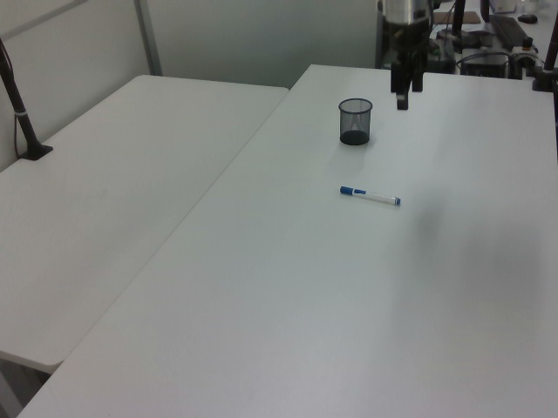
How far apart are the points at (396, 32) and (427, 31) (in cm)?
6.0
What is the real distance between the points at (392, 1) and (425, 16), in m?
0.066
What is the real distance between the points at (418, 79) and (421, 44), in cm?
12.0
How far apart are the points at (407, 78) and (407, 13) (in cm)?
12.5
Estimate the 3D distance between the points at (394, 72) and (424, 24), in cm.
10.2
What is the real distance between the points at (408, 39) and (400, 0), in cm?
7.5
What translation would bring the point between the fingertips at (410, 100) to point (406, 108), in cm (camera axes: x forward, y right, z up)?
-4.1, -1.7, -2.4
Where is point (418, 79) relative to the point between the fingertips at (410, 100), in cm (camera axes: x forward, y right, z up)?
1.3, 2.0, 4.7
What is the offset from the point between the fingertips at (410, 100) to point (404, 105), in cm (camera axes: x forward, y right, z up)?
-4.8, -2.4, -2.0
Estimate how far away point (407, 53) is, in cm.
101.6
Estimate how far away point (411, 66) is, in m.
1.040
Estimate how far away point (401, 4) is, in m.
0.963
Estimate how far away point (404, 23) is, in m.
0.992
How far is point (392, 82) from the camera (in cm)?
102.5
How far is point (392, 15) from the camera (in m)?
0.985
